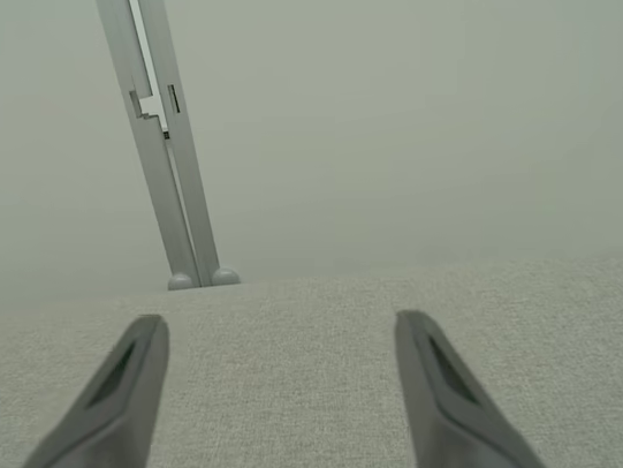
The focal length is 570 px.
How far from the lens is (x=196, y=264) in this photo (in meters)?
0.819

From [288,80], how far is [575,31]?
337 millimetres

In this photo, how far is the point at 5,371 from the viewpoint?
38.0 cm

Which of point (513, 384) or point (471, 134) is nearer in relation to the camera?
point (513, 384)

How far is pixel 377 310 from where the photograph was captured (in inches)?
15.99

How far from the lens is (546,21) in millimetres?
699

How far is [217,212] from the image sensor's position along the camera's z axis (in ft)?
2.581

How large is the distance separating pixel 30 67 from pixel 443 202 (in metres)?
0.563

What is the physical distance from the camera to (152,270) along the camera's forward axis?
82.1 cm

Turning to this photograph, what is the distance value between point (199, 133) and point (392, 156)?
25.1 centimetres

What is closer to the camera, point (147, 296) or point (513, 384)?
point (513, 384)

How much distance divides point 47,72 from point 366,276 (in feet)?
1.683

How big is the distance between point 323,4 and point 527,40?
244mm

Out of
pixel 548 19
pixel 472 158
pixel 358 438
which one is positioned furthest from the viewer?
pixel 472 158

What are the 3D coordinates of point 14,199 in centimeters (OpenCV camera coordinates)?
(-42.1, -4.9, 77.6)

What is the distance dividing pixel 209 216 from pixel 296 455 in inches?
21.54

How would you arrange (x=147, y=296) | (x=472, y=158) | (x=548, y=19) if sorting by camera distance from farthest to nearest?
(x=472, y=158) → (x=548, y=19) → (x=147, y=296)

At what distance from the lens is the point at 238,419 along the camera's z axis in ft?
1.005

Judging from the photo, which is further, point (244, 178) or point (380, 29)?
point (244, 178)

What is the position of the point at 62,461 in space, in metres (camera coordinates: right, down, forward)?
(-0.033, 0.030, 0.070)

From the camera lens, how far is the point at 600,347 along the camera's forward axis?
34.0cm

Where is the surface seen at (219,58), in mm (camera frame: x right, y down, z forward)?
(-114, -214, 710)

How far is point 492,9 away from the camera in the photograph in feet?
2.278
